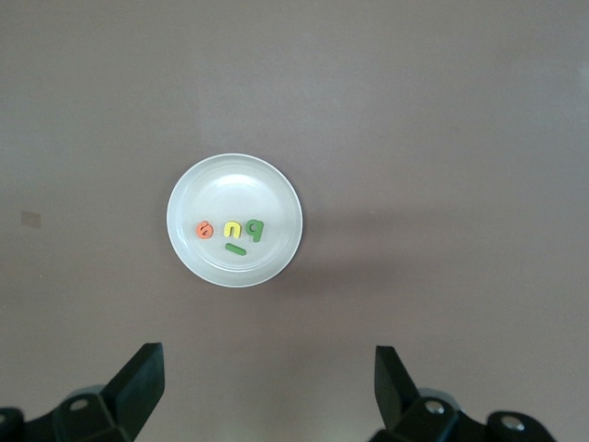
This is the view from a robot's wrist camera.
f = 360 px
Answer this for the image: the spot at pixel [382, 398] closer to the camera than the spot at pixel [394, 40]? (yes/no)
Answer: Yes.
What's the length of the vector from the spot at pixel [394, 40] to the spot at pixel [72, 13]?
Answer: 45 centimeters.
If I drew a straight line from the spot at pixel [382, 398] to the spot at pixel [37, 272], how long would it be?
Answer: 62 centimeters.
